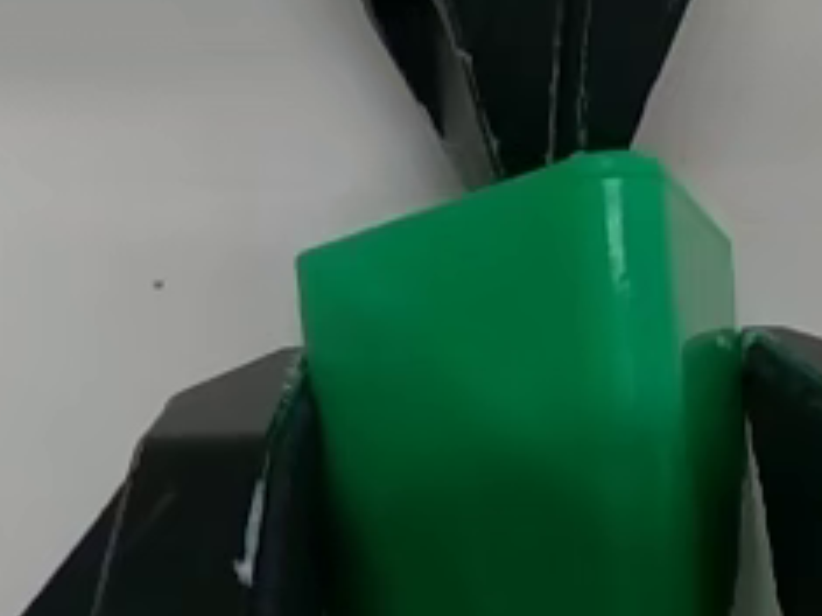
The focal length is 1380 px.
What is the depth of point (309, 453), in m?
0.090
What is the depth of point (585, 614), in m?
0.079
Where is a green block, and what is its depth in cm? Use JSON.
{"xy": [519, 348], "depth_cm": 8.2}
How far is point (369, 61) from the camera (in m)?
0.111
